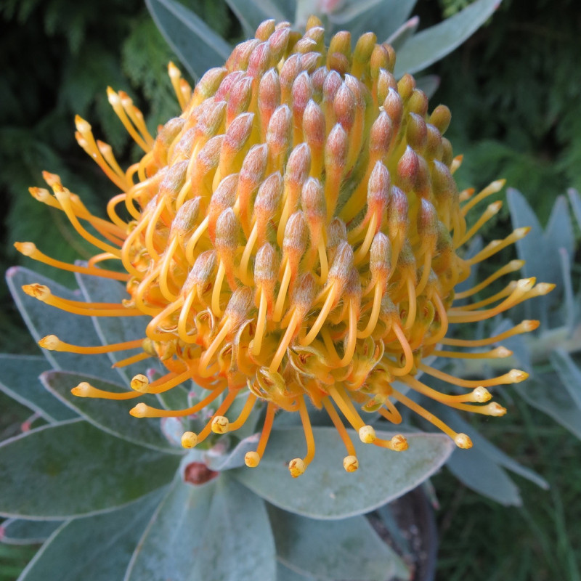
**Question:** Report the depth value at the orange filament at pixel (64,265). [mm] Return JSON.
**Answer:** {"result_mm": 181}

**Question:** Work out how far the silvery green leaf at pixel (331,475) is from the camera's viewpoint. [mm] Return JSON.
**Answer:** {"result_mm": 191}

**Question:** Depth of the fuzzy pink-tipped bud at pixel (344,107) from the viewer? [mm] Return JSON.
**Answer:** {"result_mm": 170}

**Question:** Find the depth of the dome of buds at pixel (293,242). [mm] Return JSON.
**Answer:** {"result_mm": 165}

